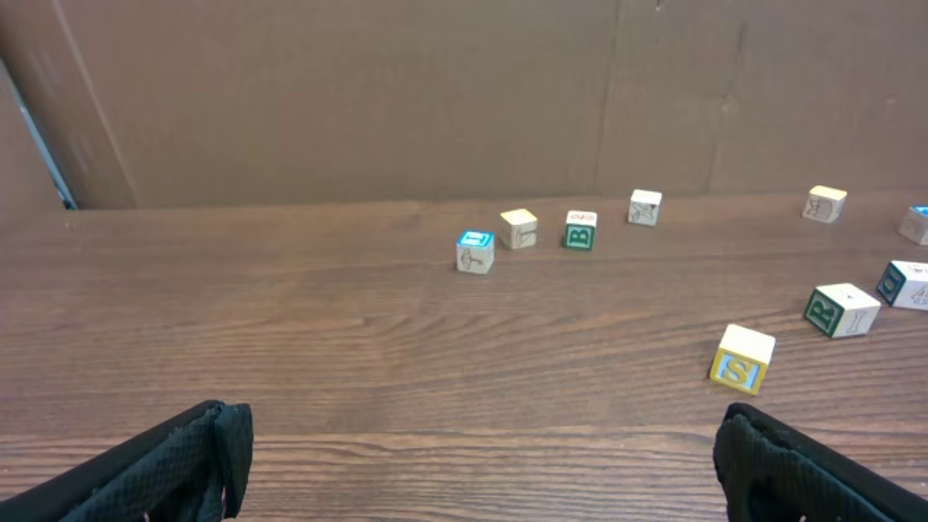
Input: What's the blue-edged cube near (474, 241)'s width?
[A] 2.3 inches
[B] 0.5 inches
[C] 0.8 inches
[D] 1.4 inches
Output: [D] 1.4 inches
Input: How far is the yellow cube near (746, 347) from me, looking through this camera?
[A] 12.4 inches
[B] 52.9 inches
[C] 25.6 inches
[D] 6.0 inches
Output: [A] 12.4 inches
